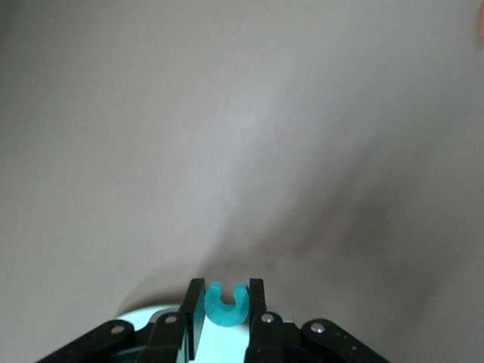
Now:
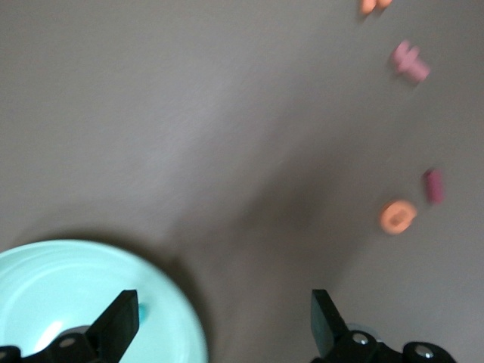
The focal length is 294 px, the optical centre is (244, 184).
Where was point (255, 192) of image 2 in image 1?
[365, 248]
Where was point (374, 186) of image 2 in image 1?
out of view
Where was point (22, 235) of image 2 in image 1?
[128, 295]
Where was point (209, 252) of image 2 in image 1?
[314, 314]
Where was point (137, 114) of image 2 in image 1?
[232, 171]
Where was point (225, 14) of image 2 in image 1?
[320, 58]
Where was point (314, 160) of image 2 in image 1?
[435, 209]
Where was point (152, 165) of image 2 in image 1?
[250, 223]
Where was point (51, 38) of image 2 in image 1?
[149, 105]
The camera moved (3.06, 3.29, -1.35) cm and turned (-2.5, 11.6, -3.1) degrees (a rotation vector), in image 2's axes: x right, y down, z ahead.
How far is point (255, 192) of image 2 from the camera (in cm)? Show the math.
Same point in image 1: (365, 248)
Lens distortion: small
Without the rotation = (365, 248) rotated by (2.5, -11.6, 3.1) degrees = (296, 236)
Parallax in y = 236 - 192 = 44 px
Pixels from centre = 236 - 184 = 52 px
Depth = (focal length × move down - pixels from centre × move ahead) / parallax = (294 × 3.29 - 52 × (-1.35)) / 44 = (967.26 - (-70.2)) / 44 = 1037.46 / 44 = 23.6 cm
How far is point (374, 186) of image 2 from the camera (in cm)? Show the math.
Same point in image 1: out of view, so can't triangulate
Depth ≈ 24.2 cm
